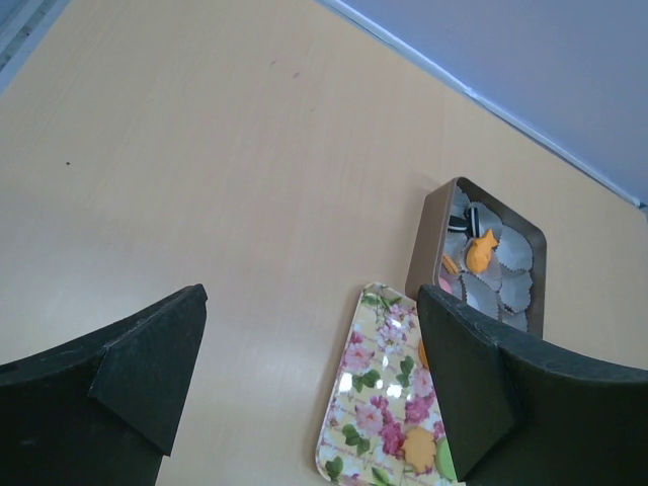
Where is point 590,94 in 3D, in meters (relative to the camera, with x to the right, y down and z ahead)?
(0.454, -0.265, 0.673)

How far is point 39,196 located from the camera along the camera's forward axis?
339 millimetres

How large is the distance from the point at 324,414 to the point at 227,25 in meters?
0.471

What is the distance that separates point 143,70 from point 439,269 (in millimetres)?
410

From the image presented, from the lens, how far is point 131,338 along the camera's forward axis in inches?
3.70

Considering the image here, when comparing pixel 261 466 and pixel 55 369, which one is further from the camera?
pixel 261 466

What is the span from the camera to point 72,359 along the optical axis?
3.12 inches

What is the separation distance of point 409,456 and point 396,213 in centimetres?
28.6

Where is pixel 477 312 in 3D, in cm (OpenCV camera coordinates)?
(4.2, 1.8, 11.1)

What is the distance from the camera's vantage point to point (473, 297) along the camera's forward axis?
1.666ft

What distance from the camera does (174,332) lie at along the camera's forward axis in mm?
120

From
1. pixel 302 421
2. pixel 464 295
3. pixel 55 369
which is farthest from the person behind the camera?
pixel 464 295

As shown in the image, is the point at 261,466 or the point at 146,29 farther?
the point at 146,29

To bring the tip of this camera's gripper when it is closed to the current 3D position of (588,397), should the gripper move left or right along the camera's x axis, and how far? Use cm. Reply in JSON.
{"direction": "right", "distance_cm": 4.2}

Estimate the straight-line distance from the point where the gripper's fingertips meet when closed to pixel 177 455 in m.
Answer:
0.264

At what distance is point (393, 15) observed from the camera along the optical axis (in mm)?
617

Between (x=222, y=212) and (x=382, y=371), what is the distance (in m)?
0.243

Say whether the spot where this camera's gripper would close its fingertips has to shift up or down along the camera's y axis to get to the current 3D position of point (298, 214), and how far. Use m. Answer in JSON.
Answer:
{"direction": "up", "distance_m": 0.056}

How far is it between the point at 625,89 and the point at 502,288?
426 millimetres

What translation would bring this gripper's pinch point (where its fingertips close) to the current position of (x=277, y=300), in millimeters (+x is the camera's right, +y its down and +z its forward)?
(-44, 37, 260)

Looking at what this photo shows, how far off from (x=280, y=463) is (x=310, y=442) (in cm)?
3.4

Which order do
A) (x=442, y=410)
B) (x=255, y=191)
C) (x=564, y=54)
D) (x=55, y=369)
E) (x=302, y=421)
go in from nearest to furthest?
(x=55, y=369)
(x=442, y=410)
(x=302, y=421)
(x=255, y=191)
(x=564, y=54)

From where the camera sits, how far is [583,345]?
61.9cm

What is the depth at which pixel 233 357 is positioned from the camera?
0.371 metres

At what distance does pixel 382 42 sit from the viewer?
629 millimetres

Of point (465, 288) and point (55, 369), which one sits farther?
point (465, 288)

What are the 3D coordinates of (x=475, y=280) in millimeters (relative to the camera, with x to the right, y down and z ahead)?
(194, 42, 516)
